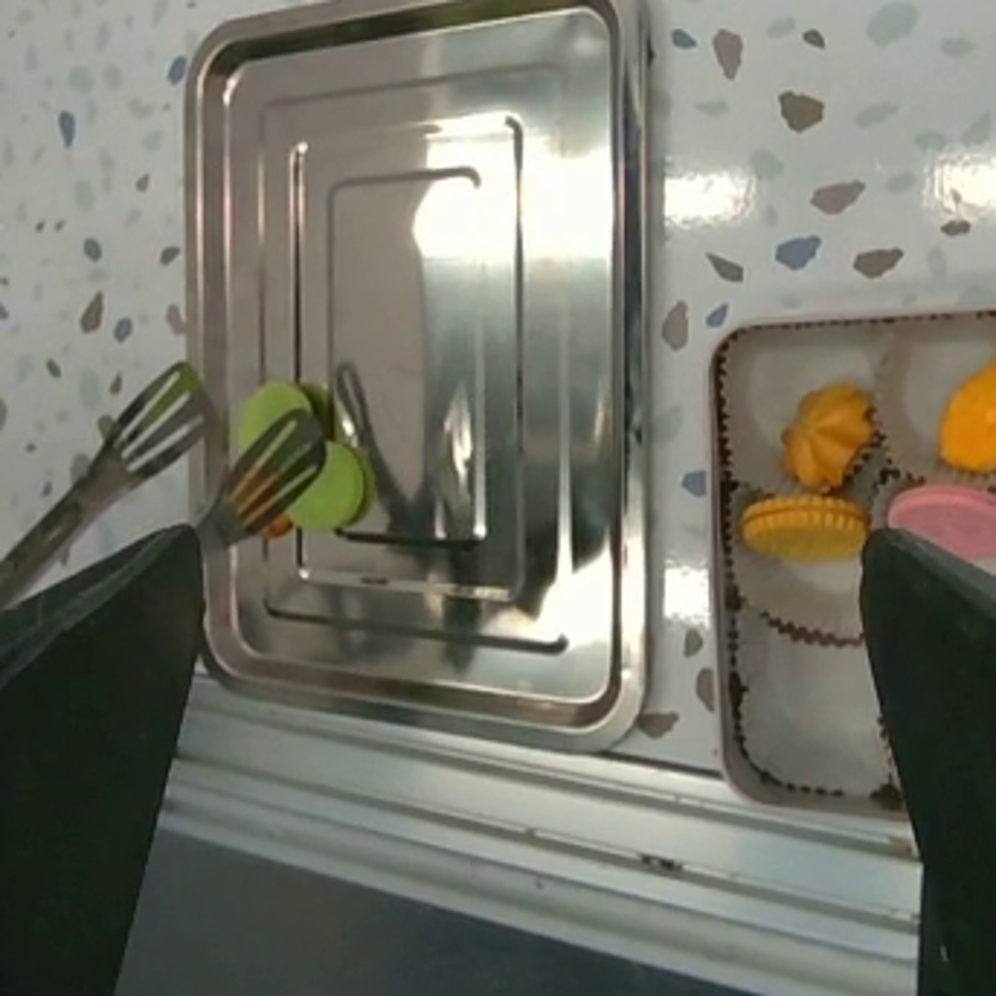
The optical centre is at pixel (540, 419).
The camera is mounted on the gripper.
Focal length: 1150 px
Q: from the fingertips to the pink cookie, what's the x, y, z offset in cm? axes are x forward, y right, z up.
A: (25.3, 14.7, -1.8)
